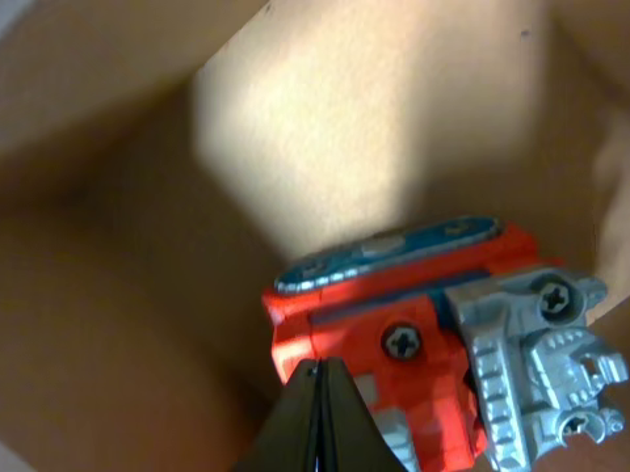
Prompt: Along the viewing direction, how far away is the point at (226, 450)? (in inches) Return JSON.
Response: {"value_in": 5.7}

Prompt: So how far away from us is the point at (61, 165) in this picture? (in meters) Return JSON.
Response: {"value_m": 0.128}

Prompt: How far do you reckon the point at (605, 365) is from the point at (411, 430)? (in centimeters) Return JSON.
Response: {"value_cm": 5.5}

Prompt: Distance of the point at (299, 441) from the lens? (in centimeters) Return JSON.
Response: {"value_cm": 6.3}

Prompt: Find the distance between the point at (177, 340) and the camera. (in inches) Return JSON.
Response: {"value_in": 6.5}

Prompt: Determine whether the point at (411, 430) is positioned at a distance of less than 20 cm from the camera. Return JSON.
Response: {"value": true}

